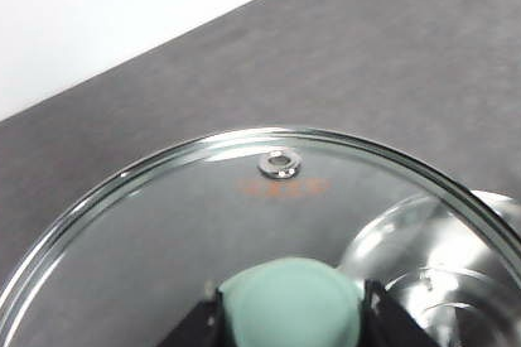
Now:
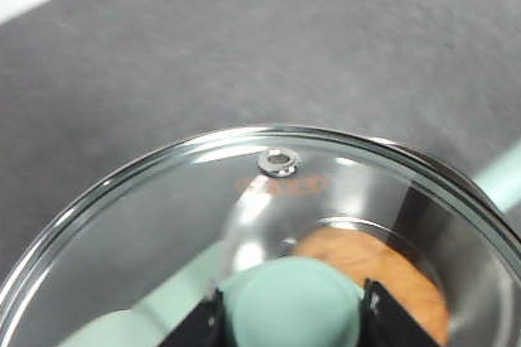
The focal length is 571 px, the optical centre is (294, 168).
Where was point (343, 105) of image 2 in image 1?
[431, 155]
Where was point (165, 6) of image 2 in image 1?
[260, 56]
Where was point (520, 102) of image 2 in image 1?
out of view
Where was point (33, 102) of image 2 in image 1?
[139, 143]
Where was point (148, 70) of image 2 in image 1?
[244, 115]
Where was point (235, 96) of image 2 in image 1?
hidden
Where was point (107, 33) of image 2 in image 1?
[207, 80]
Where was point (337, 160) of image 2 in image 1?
moved
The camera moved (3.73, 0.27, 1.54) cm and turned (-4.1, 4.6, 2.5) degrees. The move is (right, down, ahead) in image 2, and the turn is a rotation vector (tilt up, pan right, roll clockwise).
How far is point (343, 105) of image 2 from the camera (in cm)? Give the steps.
In image 1: (431, 155)
Lens distortion: small
Without the rotation = (431, 155) rotated by (4.1, -4.6, -2.5) degrees = (382, 110)
Parallax in x = 382 - 343 = 39 px
Pixels from centre = 382 - 294 = 88 px
Depth = (focal length * move right - pixels from centre * move ahead) / parallax = (571 * 3.73 - 88 * 1.54) / 39 = (2129.83 - 135.52) / 39 = 1994.31 / 39 = 51.1 cm
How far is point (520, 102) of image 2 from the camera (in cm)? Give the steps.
In image 1: out of view, so can't triangulate
Depth ~ 53.6 cm
